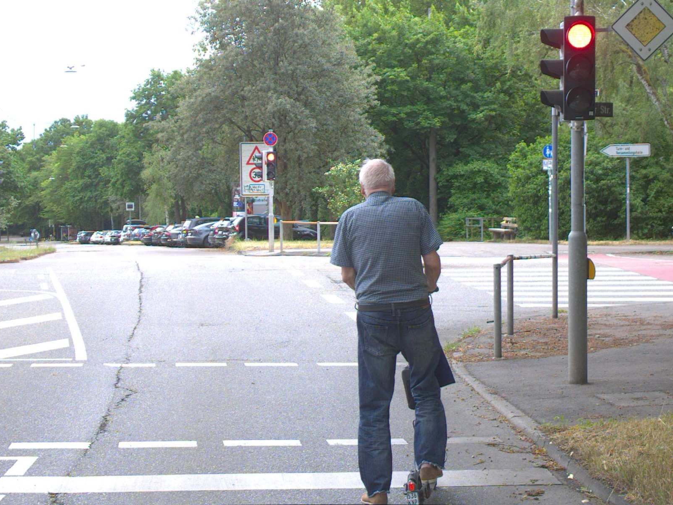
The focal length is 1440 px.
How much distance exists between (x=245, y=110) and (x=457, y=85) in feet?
45.5

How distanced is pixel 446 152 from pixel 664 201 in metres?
19.9

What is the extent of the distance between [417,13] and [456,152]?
6.17m

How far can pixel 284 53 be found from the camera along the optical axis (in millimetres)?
51331

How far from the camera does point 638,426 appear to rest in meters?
9.66

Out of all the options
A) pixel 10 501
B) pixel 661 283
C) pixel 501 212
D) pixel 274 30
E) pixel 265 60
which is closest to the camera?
pixel 10 501

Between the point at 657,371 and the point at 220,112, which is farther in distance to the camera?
the point at 220,112

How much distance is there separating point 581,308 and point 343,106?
30644 mm

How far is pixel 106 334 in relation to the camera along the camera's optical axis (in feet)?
57.0

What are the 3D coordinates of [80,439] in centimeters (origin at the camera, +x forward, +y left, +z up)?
(989, 175, -127)

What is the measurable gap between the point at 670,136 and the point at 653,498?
38.4 meters

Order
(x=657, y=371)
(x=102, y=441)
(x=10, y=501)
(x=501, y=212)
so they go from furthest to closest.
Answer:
1. (x=501, y=212)
2. (x=657, y=371)
3. (x=102, y=441)
4. (x=10, y=501)

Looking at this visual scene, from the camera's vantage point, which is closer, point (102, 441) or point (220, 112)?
point (102, 441)

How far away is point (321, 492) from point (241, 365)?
20.9 feet

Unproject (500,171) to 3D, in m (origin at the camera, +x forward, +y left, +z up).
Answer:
(59.94, -6.83, 3.35)

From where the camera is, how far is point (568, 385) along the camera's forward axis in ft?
41.3

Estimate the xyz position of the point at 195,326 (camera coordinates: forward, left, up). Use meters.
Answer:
(18.57, 1.82, -0.94)

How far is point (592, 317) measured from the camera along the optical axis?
20.1m

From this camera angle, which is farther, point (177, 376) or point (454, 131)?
point (454, 131)

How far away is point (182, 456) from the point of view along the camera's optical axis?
9162mm

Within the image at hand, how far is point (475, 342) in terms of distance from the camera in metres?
16.9

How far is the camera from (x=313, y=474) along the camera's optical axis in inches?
339

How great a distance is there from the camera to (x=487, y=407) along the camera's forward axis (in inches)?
454
